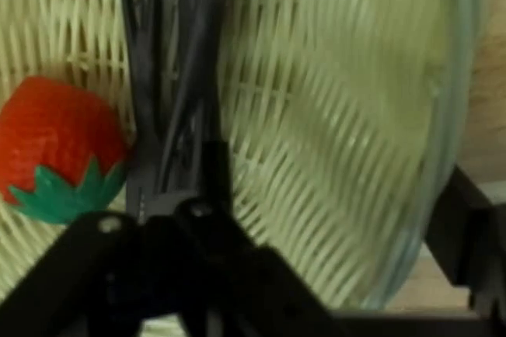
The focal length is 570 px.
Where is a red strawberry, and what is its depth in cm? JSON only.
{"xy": [56, 139], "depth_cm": 16.3}
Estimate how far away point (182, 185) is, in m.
0.179
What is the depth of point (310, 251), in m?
0.168
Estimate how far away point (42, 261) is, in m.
0.103
